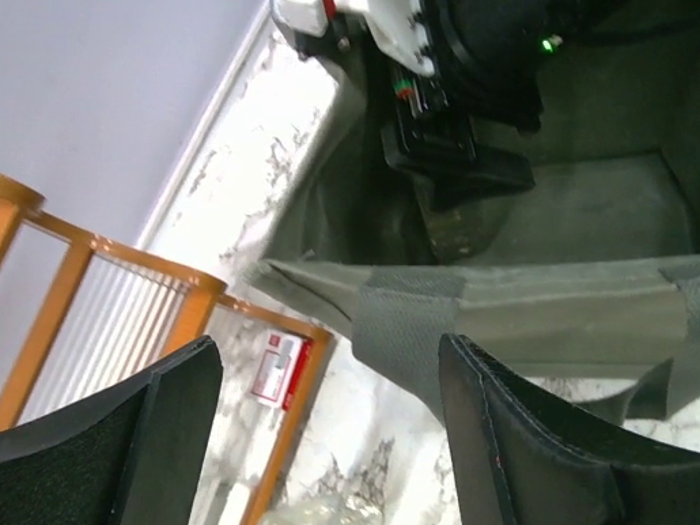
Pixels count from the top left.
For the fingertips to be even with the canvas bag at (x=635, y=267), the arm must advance 2.1 inches.
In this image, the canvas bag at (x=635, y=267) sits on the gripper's right.
